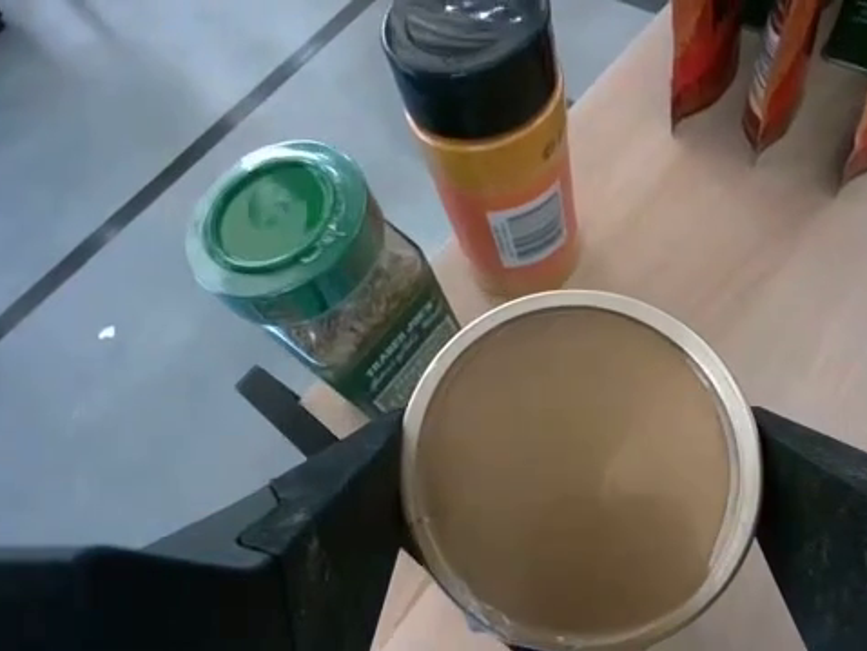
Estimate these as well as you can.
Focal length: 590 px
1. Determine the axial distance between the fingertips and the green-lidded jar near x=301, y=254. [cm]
3.0
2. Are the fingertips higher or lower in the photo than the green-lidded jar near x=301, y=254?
lower
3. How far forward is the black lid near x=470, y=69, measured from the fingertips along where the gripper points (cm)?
5.8
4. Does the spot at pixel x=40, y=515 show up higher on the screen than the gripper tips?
no
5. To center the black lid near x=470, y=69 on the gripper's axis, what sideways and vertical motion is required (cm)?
left 2.1, then up 6.6
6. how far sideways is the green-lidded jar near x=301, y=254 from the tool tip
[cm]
left 5.6
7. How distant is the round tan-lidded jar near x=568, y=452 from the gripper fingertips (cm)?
1.0
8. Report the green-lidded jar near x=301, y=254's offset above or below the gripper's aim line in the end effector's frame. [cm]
up 2.7
